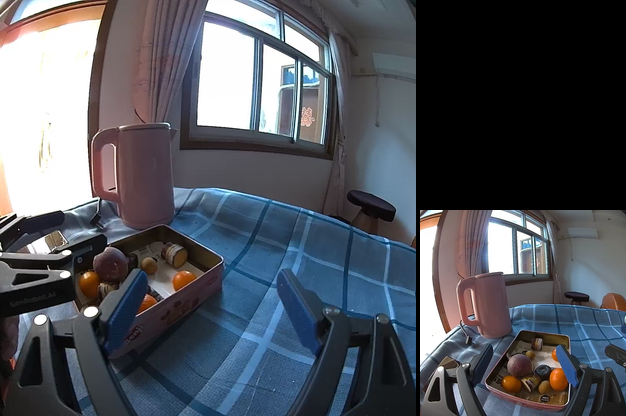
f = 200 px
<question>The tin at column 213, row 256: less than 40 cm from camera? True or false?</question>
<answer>true</answer>
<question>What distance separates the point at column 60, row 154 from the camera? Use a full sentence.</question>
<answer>In camera coordinates, the point at column 60, row 154 has a depth of 97.0 cm.</answer>
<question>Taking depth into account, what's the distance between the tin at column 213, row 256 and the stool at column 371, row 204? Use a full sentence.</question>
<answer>The actual distance between the tin at column 213, row 256 and the stool at column 371, row 204 is close to 195.1 cm.</answer>
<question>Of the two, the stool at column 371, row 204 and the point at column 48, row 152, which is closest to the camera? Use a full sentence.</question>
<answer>Comparing the stool at column 371, row 204 with the point at column 48, row 152, the nearer to the camera is the point at column 48, row 152.</answer>
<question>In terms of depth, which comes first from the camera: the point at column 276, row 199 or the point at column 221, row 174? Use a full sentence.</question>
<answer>Of the point at column 221, row 174 and the point at column 276, row 199, the one nearer the lens is the point at column 221, row 174.</answer>
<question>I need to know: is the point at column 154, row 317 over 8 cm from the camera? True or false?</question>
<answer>true</answer>
